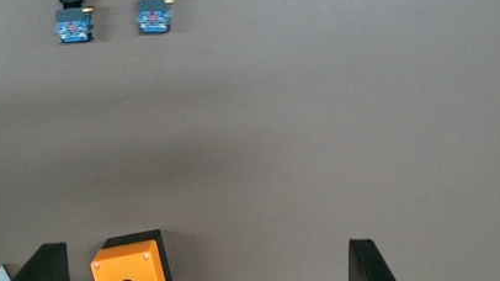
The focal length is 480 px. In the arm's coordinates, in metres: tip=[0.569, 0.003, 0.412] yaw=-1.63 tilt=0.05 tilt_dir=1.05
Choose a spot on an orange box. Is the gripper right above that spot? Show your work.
Orange box: at (132, 276)
Spot straight below the gripper: (244, 92)
Offset right in the picture ≈ -0.131 m
Offset up in the picture ≈ -0.205 m
Picture right, in the arm's axes = (cos(yaw), sin(yaw)) = (cos(-1.63), sin(-1.63)) = (-0.059, -0.998)
Picture up, in the arm's axes = (-sin(yaw), cos(yaw)) = (0.998, -0.059)
Move = offset right × picture right + offset up × picture up = -0.131 × (-0.059, -0.998) + (-0.205) × (0.998, -0.059) = (-0.197, 0.143) m
Goal = tip + move = (0.569, 0.003) + (-0.197, 0.143) = (0.372, 0.146) m
Distance to move = √((-0.197)² + 0.143²) = 0.243 m
Lined up (within 0.02 m)? 0.243 ≥ 0.02, so no
